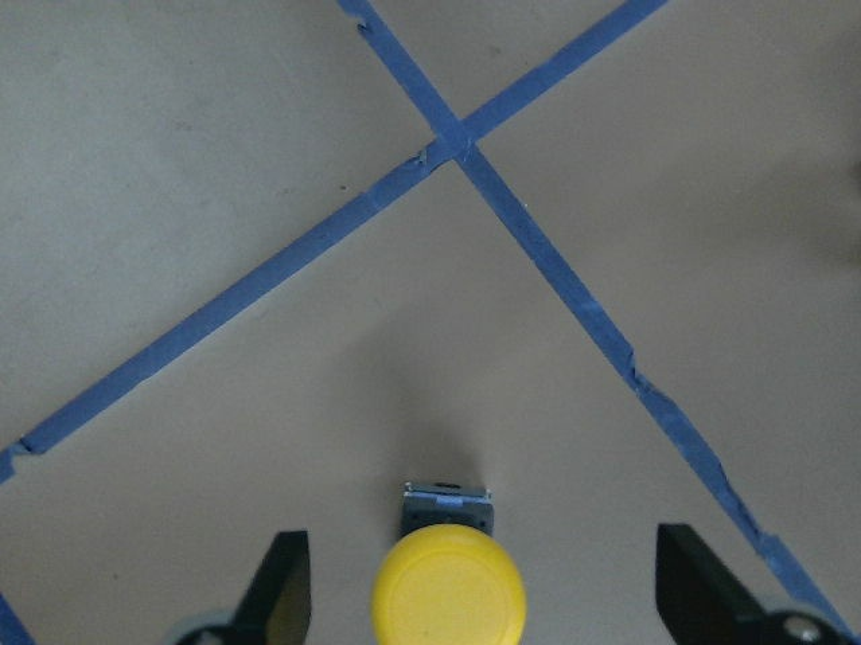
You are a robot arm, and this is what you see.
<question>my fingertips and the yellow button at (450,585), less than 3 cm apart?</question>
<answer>yes</answer>
